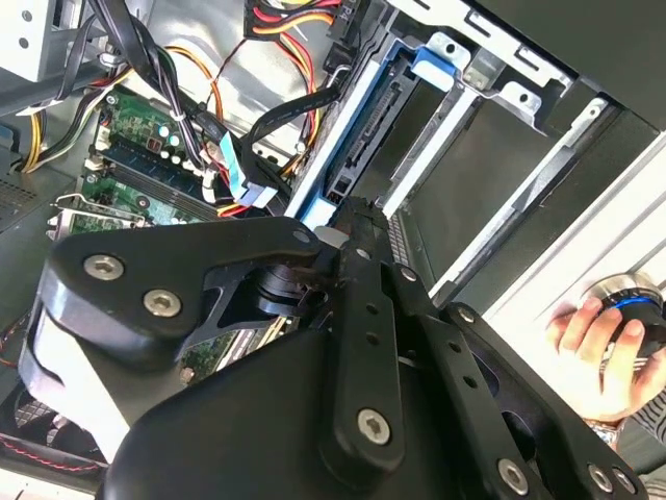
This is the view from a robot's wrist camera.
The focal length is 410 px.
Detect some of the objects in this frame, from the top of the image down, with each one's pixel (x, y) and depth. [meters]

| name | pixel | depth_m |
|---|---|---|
| black cable bundle | [127, 32] | 0.189 |
| black cable bundle | [75, 58] | 0.225 |
| blue drive bracket | [431, 68] | 0.153 |
| black cable bundle | [86, 99] | 0.301 |
| black cable bundle | [273, 120] | 0.200 |
| green motherboard | [142, 121] | 0.314 |
| green motherboard | [98, 189] | 0.343 |
| blue drive bracket | [245, 193] | 0.166 |

